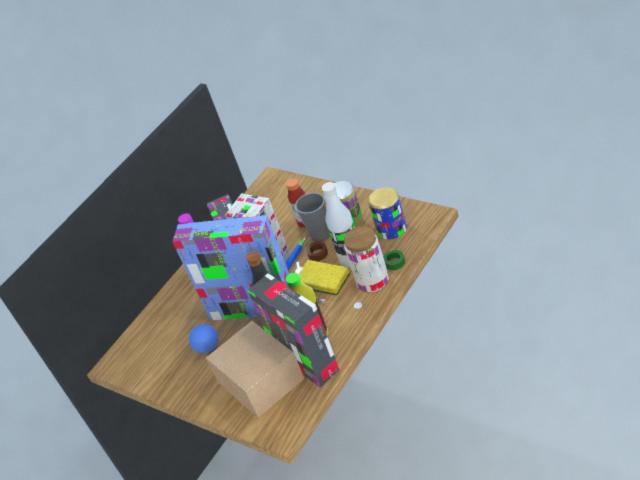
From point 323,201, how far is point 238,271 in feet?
0.997

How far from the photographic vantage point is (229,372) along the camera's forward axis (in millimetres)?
2110

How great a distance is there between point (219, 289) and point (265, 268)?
16.6 centimetres

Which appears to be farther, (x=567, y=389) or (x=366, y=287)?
(x=567, y=389)

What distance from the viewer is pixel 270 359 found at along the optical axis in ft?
6.915

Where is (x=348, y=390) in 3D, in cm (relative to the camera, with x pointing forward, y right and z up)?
(310.5, 8.8, -46.6)

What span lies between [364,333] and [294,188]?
434mm

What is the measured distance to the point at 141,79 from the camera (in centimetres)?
476.6

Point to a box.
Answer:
(227, 262)

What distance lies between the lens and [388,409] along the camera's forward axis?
118.69 inches

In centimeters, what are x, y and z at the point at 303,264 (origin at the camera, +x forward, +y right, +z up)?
(242.7, -4.0, -5.9)

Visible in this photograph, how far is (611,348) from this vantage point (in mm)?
2972

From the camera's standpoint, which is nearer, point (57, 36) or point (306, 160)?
point (306, 160)

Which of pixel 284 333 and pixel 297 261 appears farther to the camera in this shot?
pixel 297 261

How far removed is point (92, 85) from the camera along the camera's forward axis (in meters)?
4.841

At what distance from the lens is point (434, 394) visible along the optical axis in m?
3.012

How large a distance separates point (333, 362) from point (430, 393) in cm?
95.8

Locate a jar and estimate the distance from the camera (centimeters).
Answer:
[366,259], 222.5 centimeters

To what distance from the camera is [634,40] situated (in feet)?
13.210
